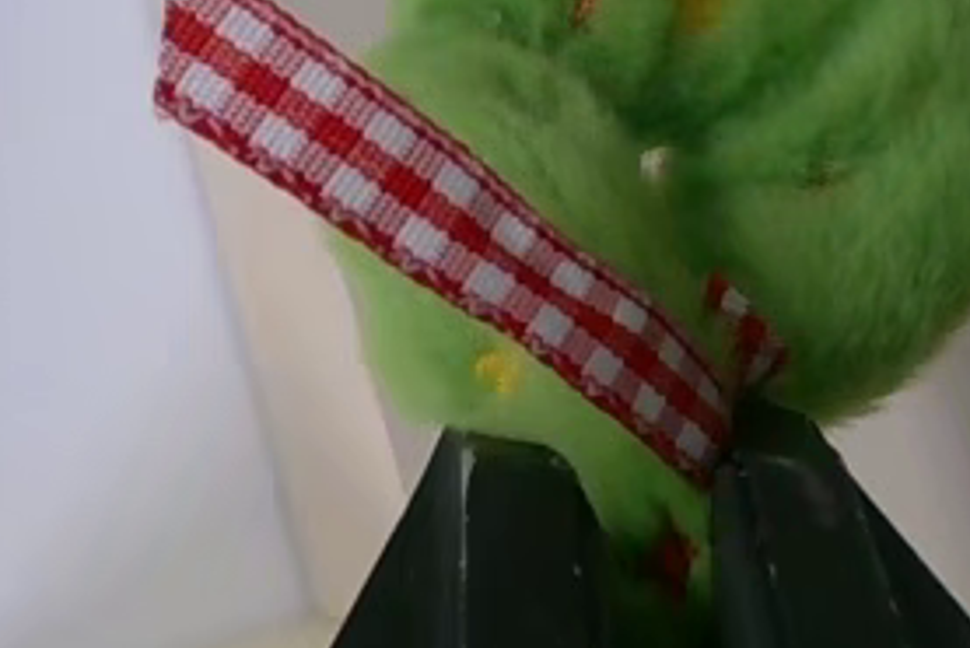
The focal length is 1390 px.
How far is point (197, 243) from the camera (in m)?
0.629
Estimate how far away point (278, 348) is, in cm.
57.8
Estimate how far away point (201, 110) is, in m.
0.071
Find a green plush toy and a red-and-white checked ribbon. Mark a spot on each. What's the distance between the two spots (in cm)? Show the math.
Green plush toy: pixel (726, 152), depth: about 9.5 cm
Red-and-white checked ribbon: pixel (432, 211), depth: about 7.6 cm
Gap across the image: about 2.0 cm
Depth gap = 9.5 - 7.6 = 1.9 cm
Total distance = sqrt(gap across the image^2 + depth gap^2) = sqrt(2.0^2 + 1.9^2) = 2.8 cm
